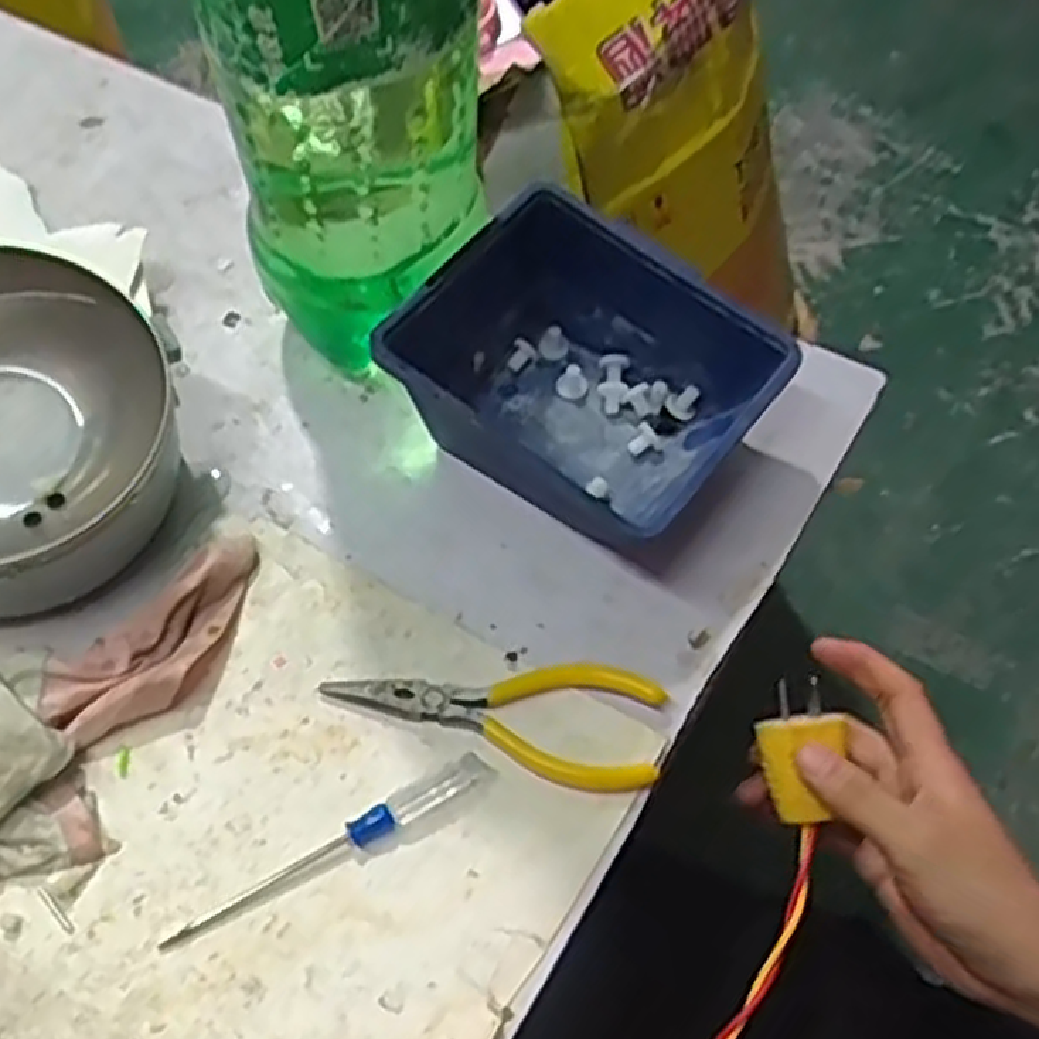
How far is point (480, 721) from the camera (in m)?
0.403
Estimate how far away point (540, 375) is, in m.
0.420
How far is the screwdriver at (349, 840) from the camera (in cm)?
38.2
